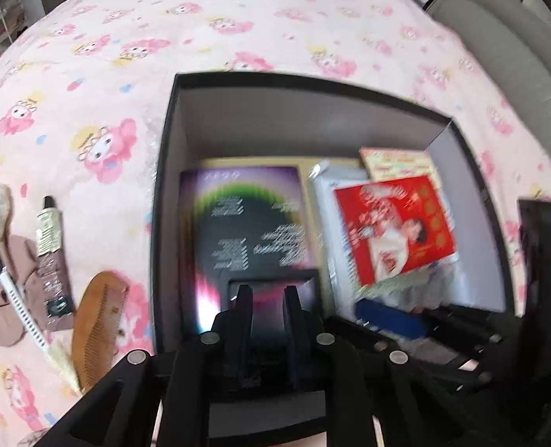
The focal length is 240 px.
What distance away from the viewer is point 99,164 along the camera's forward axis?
0.668ft

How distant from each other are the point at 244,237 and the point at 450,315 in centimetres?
16.3

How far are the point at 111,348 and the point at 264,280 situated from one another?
14.9cm

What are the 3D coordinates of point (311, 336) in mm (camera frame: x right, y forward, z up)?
(14, 82, -42)

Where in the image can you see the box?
[165,196]

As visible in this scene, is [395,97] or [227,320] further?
[395,97]

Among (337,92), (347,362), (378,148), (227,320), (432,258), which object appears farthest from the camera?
(378,148)

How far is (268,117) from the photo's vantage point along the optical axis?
20.3 centimetres

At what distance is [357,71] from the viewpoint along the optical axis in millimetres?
340

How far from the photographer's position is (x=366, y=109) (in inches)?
7.80

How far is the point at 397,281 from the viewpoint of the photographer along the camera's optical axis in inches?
7.52

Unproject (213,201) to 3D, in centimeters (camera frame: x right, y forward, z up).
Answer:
(-4.9, 18.4, 1.7)

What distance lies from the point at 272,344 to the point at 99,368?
0.512 ft

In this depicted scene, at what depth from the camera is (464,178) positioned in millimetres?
219

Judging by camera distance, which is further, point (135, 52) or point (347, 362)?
point (135, 52)

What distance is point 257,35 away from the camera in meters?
0.322

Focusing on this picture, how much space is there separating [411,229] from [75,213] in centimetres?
34.0

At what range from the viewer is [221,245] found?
0.173 meters
